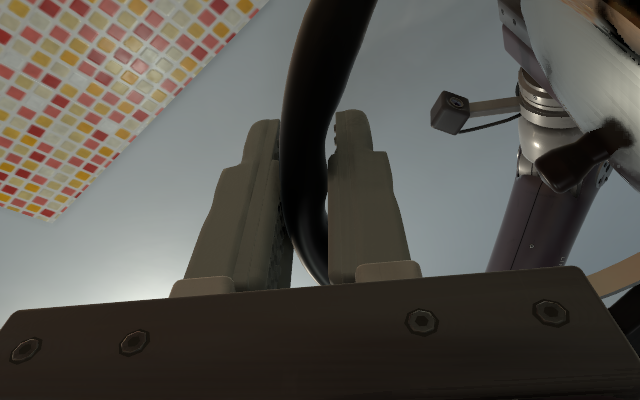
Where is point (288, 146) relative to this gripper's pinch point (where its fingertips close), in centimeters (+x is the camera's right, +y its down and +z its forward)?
(-0.5, 0.5, -4.5)

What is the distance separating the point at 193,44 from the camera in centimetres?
62.3

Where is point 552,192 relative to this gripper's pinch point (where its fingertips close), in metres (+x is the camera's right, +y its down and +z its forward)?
(0.202, 0.012, 0.212)

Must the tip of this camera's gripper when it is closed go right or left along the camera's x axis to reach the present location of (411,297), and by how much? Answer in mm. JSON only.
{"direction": "right", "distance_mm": 16}

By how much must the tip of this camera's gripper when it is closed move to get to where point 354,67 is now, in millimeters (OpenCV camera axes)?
(61, -207, 568)

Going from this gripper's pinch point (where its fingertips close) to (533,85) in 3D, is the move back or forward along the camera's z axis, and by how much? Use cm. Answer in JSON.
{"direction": "forward", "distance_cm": 15.5}

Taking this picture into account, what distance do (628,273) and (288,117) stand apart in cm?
13.2

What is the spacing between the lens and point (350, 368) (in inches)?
2.22

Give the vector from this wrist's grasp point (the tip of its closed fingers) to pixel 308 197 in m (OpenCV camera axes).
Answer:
(-0.001, 0.017, -0.037)

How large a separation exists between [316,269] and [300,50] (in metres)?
0.066

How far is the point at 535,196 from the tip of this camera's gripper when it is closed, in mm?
294

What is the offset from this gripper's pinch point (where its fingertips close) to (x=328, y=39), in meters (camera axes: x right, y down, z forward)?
(0.004, -0.016, -0.062)

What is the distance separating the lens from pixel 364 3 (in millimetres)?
88

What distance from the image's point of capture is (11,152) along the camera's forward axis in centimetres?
69.2

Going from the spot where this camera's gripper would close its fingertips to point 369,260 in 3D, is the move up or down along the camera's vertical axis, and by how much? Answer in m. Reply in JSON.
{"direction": "down", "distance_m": 0.030}

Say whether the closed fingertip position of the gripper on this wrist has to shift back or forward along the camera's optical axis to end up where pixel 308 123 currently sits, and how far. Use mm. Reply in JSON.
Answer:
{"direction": "back", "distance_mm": 50}

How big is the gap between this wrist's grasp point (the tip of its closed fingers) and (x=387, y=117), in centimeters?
69.8

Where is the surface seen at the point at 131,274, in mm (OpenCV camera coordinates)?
(-456, 180, 1024)

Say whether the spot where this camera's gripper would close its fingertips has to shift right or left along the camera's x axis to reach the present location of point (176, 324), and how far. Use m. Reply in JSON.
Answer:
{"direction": "left", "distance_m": 0.020}
